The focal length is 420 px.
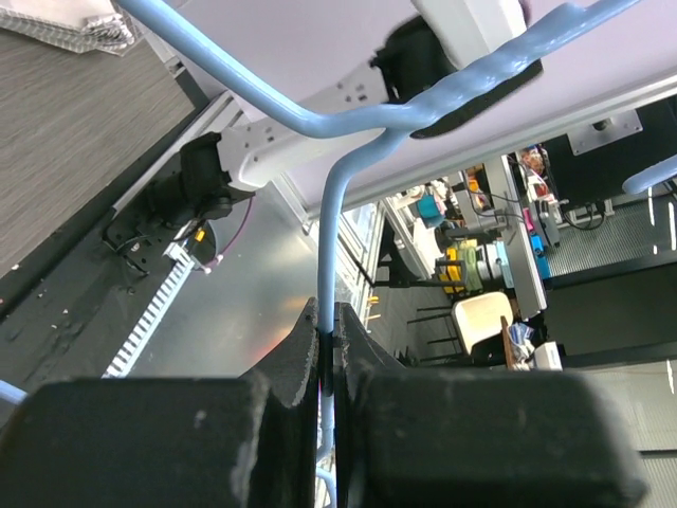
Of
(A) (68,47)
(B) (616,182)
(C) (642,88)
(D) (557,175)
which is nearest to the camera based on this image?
(A) (68,47)

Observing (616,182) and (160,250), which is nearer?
(160,250)

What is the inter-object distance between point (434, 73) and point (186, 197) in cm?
30.7

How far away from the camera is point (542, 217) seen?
4272 millimetres

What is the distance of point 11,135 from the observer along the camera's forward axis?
1.350 ft

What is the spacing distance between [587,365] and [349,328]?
454.4 cm

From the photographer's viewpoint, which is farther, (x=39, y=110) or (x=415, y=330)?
(x=415, y=330)

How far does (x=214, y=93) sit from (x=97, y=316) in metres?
0.480

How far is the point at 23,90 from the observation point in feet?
1.425

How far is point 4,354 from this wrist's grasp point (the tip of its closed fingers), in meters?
0.365

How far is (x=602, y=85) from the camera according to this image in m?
0.646

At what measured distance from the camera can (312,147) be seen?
0.423 metres

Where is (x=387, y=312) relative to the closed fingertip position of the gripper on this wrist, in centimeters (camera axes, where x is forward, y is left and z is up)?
(312.8, -38.2, -42.8)

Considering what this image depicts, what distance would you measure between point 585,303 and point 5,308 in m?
4.790

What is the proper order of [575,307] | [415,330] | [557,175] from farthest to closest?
1. [575,307]
2. [415,330]
3. [557,175]

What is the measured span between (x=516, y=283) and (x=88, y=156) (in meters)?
0.838

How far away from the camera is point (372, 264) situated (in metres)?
1.150

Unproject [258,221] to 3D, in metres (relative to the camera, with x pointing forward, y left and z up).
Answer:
(0.739, 0.144, 0.061)

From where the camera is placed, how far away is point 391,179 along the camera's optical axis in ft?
2.668

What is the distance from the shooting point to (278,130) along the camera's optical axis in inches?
16.70

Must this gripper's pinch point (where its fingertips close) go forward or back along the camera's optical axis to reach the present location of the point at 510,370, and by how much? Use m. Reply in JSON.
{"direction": "back", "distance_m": 0.114}

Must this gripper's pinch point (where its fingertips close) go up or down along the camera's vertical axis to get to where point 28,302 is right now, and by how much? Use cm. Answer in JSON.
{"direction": "down", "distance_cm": 2.5}

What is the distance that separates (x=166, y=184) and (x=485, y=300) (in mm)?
3504

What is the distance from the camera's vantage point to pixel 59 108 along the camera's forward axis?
464mm

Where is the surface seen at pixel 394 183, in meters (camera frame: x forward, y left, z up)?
(0.809, -0.106, 0.141)

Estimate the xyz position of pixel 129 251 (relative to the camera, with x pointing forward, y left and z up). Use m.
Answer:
(0.485, 0.247, 0.006)

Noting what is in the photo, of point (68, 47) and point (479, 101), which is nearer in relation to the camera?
point (479, 101)
